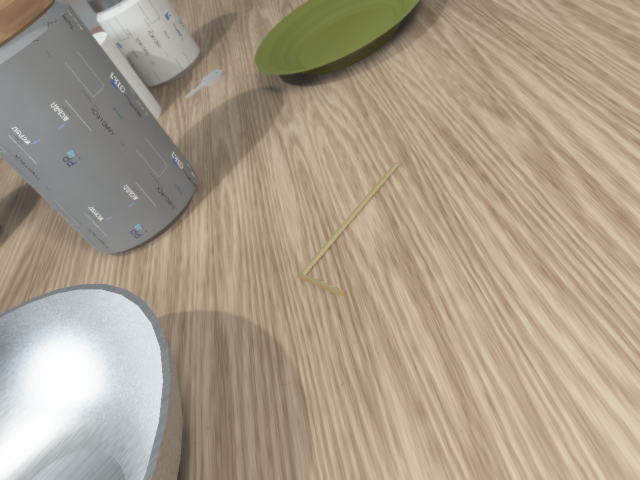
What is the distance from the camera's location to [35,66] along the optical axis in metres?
0.287

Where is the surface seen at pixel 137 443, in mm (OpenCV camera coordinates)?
(-77, 86, 239)

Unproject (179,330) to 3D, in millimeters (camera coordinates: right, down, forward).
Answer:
(-72, 46, 289)

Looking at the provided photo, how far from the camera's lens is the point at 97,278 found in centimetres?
36.1

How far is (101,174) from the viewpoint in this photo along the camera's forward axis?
0.324 metres

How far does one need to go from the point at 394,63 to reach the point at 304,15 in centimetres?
13.5

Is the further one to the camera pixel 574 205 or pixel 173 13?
pixel 173 13

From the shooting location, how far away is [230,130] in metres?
0.426

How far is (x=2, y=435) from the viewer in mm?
268

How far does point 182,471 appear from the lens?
22.6 cm

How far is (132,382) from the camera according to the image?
9.81 inches

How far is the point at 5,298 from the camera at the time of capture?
1.308 feet

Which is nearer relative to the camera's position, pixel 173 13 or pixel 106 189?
pixel 106 189

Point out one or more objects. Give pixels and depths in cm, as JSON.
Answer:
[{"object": "key", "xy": [207, 81], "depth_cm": 51.1}]

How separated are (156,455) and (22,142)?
21.2 cm

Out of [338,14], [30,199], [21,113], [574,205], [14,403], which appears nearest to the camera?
[574,205]

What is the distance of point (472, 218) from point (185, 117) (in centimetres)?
31.0

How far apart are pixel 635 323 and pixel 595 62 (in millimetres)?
162
